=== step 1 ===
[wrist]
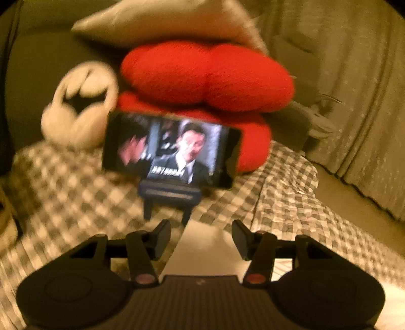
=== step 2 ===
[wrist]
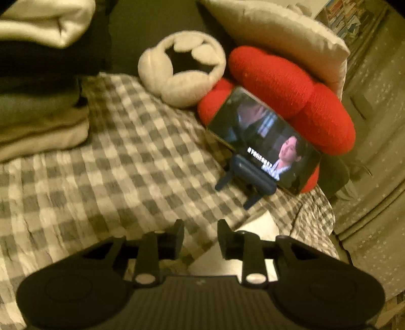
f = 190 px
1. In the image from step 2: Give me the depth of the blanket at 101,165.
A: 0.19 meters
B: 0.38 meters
A
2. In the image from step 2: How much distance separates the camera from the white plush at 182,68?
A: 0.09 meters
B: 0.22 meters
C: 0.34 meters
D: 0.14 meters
C
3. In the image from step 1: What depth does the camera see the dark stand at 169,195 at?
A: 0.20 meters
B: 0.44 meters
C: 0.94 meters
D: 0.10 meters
A
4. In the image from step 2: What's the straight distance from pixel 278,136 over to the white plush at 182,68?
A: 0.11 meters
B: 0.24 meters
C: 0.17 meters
B
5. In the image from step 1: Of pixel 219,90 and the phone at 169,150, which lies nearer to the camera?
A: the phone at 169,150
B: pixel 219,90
A
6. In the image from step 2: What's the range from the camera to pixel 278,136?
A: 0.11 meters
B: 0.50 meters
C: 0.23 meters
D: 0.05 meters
C
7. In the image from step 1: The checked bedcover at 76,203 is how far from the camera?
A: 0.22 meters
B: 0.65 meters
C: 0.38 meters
A
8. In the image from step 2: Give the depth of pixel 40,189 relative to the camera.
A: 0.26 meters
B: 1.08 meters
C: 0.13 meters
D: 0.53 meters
C
